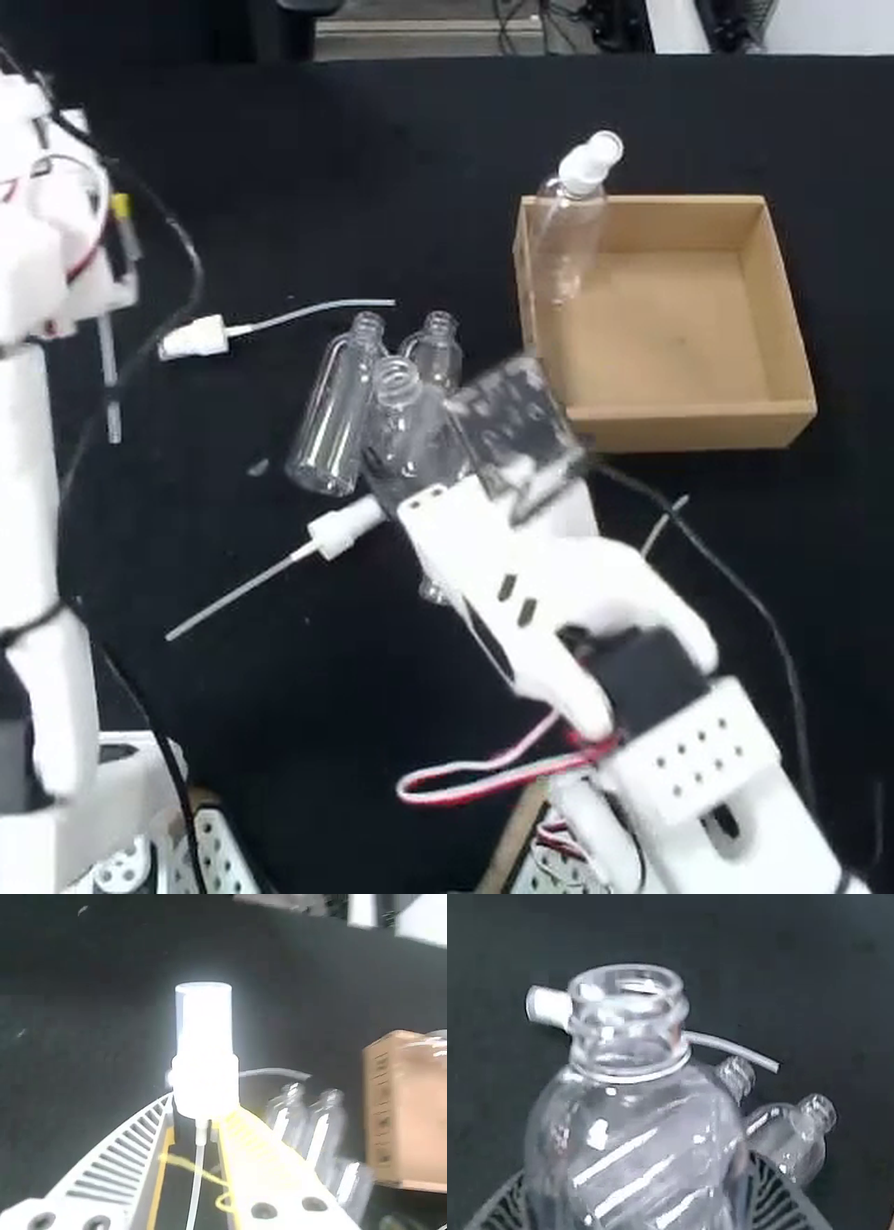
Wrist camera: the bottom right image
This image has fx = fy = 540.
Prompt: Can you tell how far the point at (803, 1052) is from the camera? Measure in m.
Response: 0.330

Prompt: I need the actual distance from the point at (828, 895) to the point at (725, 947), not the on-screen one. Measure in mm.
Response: 109

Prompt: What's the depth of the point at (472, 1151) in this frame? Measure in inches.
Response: 10.5

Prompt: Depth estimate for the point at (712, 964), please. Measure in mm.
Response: 379

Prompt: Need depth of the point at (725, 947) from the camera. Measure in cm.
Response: 39.1

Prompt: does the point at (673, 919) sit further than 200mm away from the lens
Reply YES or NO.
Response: YES

